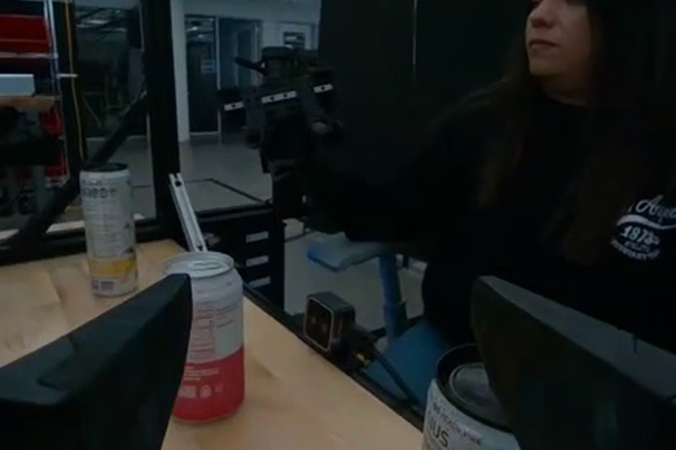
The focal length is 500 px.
Input: Along its longest axis, how long is the Spindrift can @ x=104, y=181? Use inches. Roughly is fine. Say it as you would aloud.
Output: Six inches.
Input: Judging by the image, how wide do you think the Spindrift can @ x=104, y=181 is? Use inches. Roughly is fine. Say it as you would aloud.
Output: Two inches.
